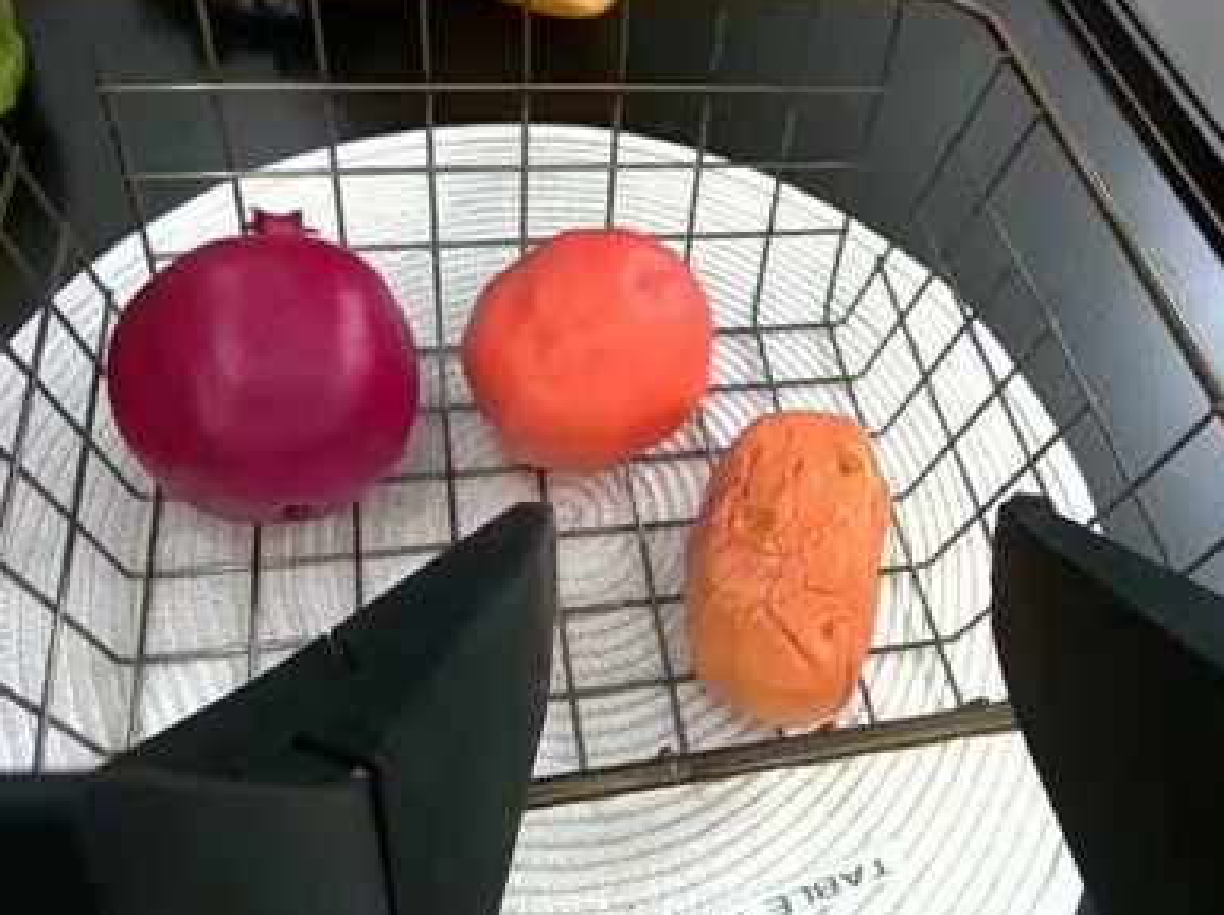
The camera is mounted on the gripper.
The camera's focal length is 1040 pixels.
is the fruit at (265, 386) over 7 inches wide
no
